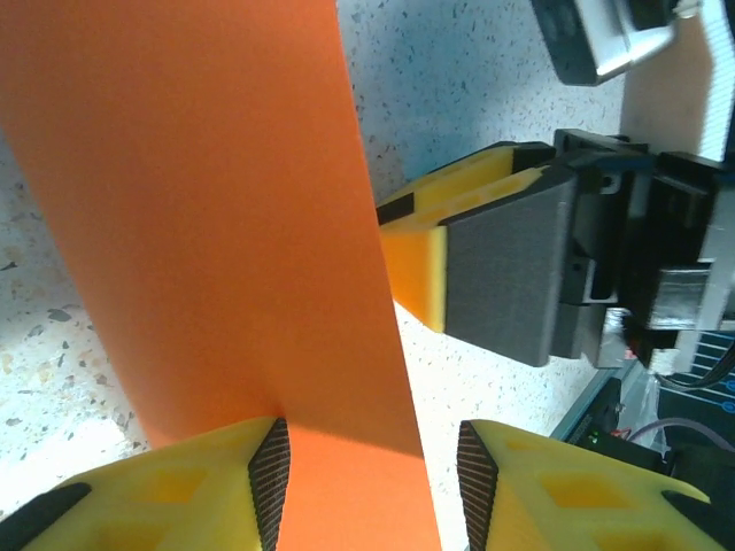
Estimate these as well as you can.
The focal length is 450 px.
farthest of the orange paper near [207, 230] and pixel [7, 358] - pixel [7, 358]
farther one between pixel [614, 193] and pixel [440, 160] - pixel [440, 160]
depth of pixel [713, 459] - 35cm
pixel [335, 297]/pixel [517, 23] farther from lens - pixel [517, 23]
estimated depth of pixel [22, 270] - 11cm
